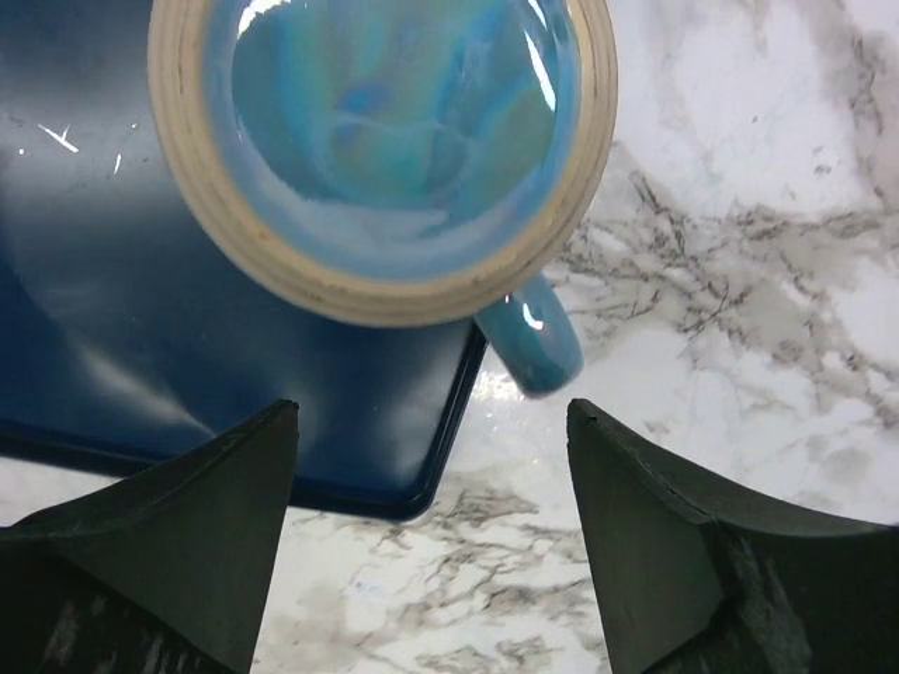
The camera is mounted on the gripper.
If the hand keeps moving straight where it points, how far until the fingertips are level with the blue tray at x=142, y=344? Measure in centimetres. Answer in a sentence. Only counting the approach direction, the blue tray at x=142, y=344 is forward of the fingertip plane by 5.2 centimetres.
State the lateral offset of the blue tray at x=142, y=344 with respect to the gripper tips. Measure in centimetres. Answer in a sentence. To be in line with the blue tray at x=142, y=344, the fingertips should slide 11.1 centimetres to the left.
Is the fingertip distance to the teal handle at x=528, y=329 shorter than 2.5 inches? Yes.
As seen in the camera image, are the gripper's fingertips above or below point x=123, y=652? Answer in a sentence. In the camera image, the gripper's fingertips are above point x=123, y=652.
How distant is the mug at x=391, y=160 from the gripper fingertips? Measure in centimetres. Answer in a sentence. From the end effector fingertips to the mug at x=391, y=160 it is 7.4 centimetres.
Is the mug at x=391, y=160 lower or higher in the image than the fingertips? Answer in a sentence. The mug at x=391, y=160 is higher in the image.
